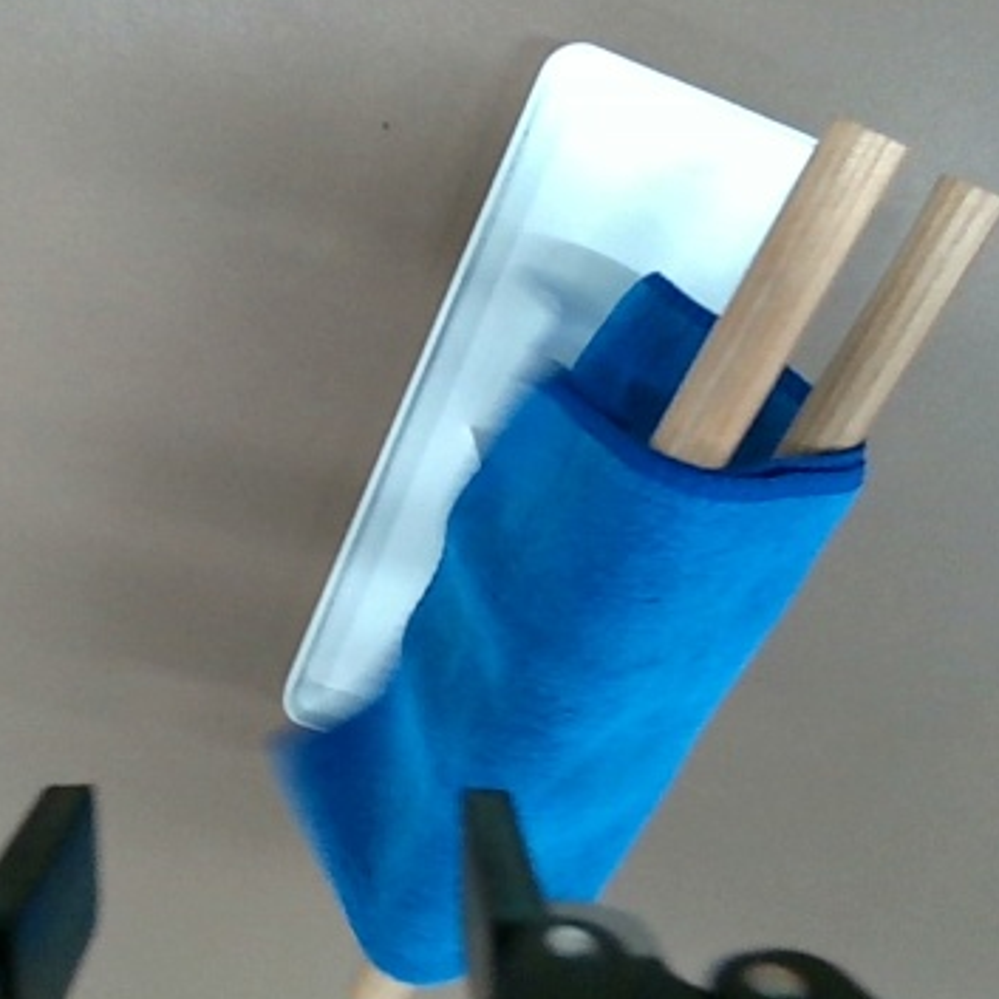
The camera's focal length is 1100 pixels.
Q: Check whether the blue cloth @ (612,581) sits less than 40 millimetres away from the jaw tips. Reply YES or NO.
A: NO.
